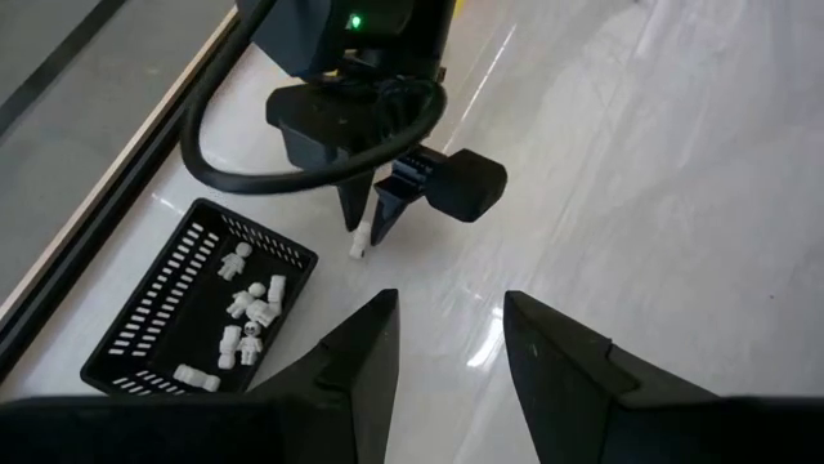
(1) fingertips to the black basket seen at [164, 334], forward component along the gripper's pointing direction only?
(A) 35.5 centimetres (B) 20.3 centimetres
Solution: (B) 20.3 centimetres
(2) Which way and how far, horizontally and vertically, to line the fingers up with the black basket?
(A) right 22.4 centimetres / up 14.2 centimetres (B) right 22.4 centimetres / down 14.2 centimetres (C) left 22.4 centimetres / down 14.2 centimetres (D) left 22.4 centimetres / up 14.2 centimetres
Solution: (C) left 22.4 centimetres / down 14.2 centimetres
